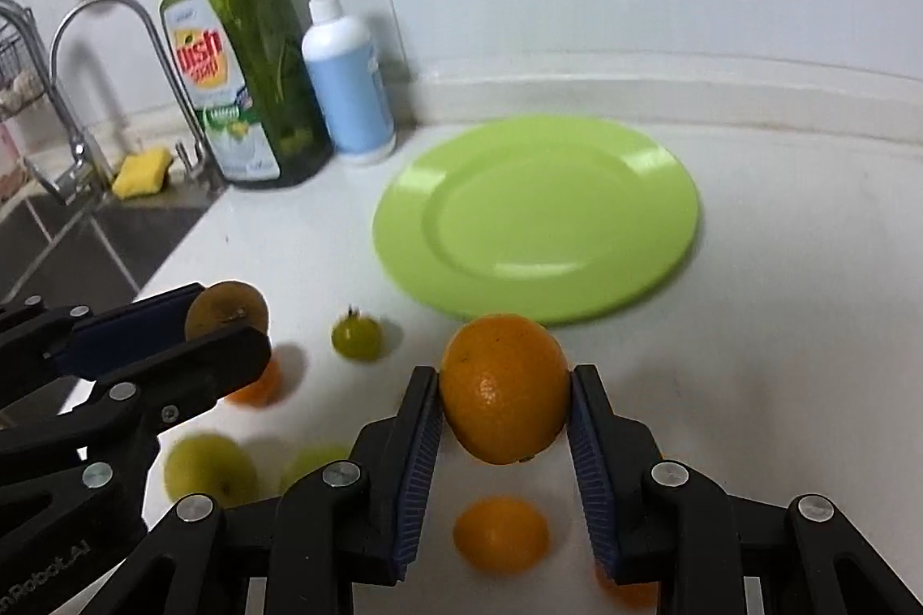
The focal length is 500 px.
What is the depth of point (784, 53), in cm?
36.9
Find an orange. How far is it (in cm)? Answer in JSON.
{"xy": [503, 376], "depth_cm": 10.4}
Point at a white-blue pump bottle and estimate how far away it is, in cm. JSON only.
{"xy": [341, 58], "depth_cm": 36.7}
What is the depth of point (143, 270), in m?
0.394
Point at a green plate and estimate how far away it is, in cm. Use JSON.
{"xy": [552, 219], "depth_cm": 33.8}
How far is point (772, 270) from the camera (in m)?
0.282
